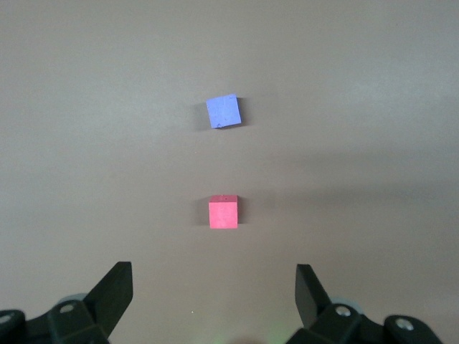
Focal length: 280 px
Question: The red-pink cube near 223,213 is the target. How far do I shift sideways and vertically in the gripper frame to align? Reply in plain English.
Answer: The in-plane displacement from the gripper axis to the red-pink cube near 223,213 amounts to 8 millimetres to the left and 57 millimetres down.

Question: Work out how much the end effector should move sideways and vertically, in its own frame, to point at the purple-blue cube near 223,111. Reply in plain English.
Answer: In the gripper's frame, pointing the fingers straight at the purple-blue cube near 223,111 calls for a shift of 7 millimetres to the left and 155 millimetres up.

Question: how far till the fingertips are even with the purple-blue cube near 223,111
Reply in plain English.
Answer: The along-axis distance from the fingertips to the purple-blue cube near 223,111 works out to 411 millimetres.

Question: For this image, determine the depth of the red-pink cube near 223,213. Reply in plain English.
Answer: The camera depth at the red-pink cube near 223,213 is 596 millimetres.

